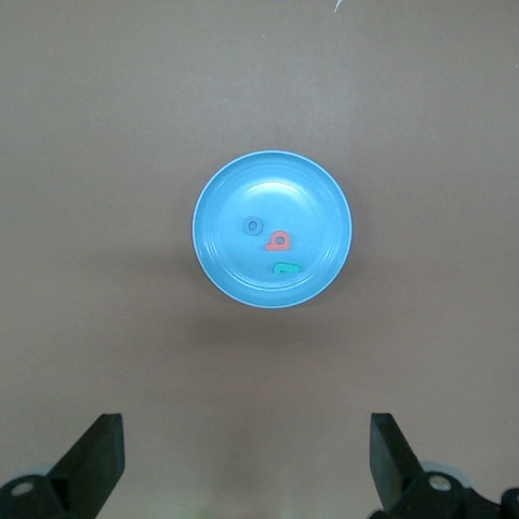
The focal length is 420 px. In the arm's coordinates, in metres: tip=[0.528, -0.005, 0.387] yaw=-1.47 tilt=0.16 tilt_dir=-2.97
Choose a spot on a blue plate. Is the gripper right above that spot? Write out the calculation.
Blue plate: at (273, 229)
Spot straight below the gripper: (262, 237)
Gap right in the picture ≈ 0.014 m
Gap up in the picture ≈ 0.010 m
Picture right, in the arm's axes = (cos(yaw), sin(yaw)) = (cos(-1.47), sin(-1.47)) = (0.101, -0.995)
Picture up, in the arm's axes = (-sin(yaw), cos(yaw)) = (0.995, 0.101)
Move = gap right · picture right + gap up · picture up = 0.014 · (0.101, -0.995) + 0.010 · (0.995, 0.101) = (0.011, -0.013) m
New position = tip + move = (0.528, -0.005) + (0.011, -0.013) = (0.539, -0.018) m
Length of the move = √(0.011² + (-0.013)²) = 0.017 m
Lined up (within 0.02 m)? 0.017 < 0.02, so yes
